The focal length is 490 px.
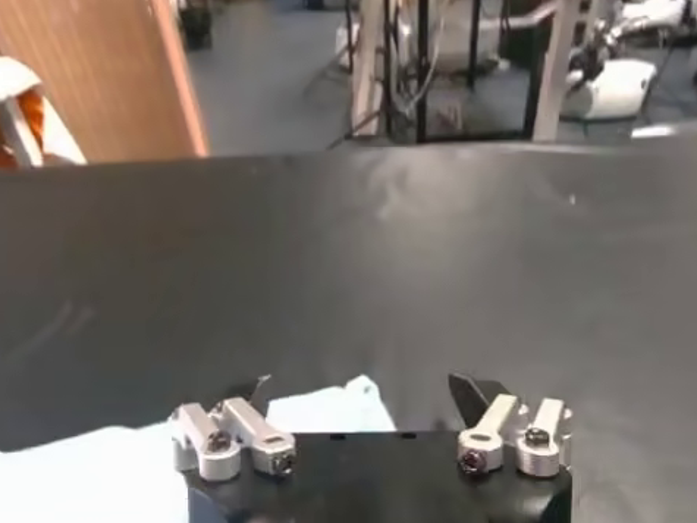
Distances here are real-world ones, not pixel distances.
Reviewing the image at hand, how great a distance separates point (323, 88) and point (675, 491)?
3336 millimetres

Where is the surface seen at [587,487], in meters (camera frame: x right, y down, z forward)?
(0.101, 0.095, 0.201)

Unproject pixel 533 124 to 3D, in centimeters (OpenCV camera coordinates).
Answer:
(82.6, -61.3, 218.3)

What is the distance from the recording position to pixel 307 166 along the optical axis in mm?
461

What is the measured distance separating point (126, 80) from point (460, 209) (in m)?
1.710

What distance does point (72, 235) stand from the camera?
0.394 meters

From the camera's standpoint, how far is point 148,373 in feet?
0.881

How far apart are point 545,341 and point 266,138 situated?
2.589 meters

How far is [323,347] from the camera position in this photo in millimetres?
276

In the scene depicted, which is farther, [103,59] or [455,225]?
[103,59]

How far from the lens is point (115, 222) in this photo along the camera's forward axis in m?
0.407

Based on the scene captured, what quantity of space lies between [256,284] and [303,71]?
3632 millimetres

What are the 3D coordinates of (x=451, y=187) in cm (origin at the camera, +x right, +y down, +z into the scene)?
(8.7, -6.3, 41.2)

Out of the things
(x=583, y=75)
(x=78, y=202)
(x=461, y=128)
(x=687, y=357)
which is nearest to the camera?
(x=687, y=357)

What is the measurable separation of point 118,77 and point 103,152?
27.9cm

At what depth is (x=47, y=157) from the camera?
1.121m

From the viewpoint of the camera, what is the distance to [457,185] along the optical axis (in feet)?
1.357

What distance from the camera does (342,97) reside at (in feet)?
10.190

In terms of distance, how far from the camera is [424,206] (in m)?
0.391

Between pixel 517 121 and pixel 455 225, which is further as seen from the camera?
pixel 517 121

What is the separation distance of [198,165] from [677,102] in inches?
119.14

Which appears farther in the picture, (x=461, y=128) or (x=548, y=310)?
(x=461, y=128)

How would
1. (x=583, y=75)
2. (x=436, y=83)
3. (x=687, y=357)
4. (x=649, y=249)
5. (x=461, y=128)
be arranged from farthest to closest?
(x=436, y=83)
(x=461, y=128)
(x=583, y=75)
(x=649, y=249)
(x=687, y=357)
